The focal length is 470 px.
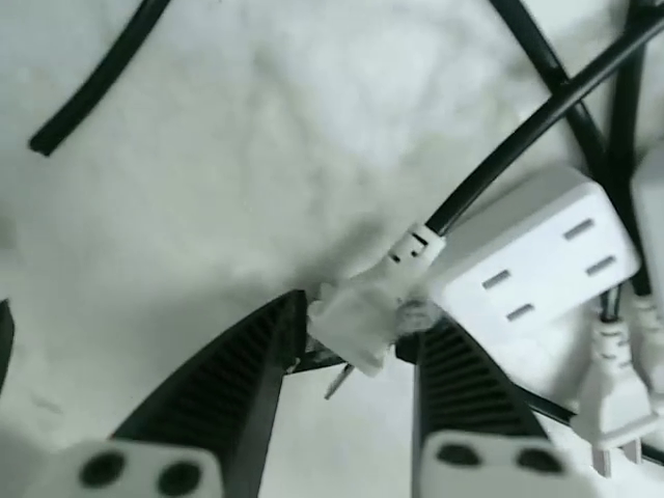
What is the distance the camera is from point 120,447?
75mm

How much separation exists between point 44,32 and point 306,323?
103 millimetres

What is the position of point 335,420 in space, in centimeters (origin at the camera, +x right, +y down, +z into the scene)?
(0.3, 6.3, 16.8)

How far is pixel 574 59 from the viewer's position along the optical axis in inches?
4.46

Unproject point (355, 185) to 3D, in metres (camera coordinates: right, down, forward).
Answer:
(0.008, -0.016, 0.131)

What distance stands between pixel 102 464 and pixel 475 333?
0.090m

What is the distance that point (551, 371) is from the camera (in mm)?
152

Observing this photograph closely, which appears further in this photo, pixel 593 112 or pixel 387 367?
pixel 387 367

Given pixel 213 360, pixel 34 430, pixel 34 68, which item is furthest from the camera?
pixel 34 430

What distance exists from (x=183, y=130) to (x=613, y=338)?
0.135m

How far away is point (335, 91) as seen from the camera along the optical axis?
12.1cm

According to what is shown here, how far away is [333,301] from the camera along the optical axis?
0.123 metres

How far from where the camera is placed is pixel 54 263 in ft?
0.486

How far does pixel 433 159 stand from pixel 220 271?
7.1 cm

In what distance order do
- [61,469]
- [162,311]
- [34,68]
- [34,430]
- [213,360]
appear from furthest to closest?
[34,430]
[162,311]
[34,68]
[213,360]
[61,469]

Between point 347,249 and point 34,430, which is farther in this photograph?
point 34,430

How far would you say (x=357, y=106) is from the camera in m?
0.122

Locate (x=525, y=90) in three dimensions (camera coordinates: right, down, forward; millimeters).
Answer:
(49, -38, 117)

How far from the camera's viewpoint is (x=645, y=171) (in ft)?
0.336

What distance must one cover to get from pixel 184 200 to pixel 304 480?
0.118m

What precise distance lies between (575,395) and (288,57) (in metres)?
0.137

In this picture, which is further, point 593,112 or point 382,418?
point 382,418

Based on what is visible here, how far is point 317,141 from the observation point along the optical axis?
0.416 ft
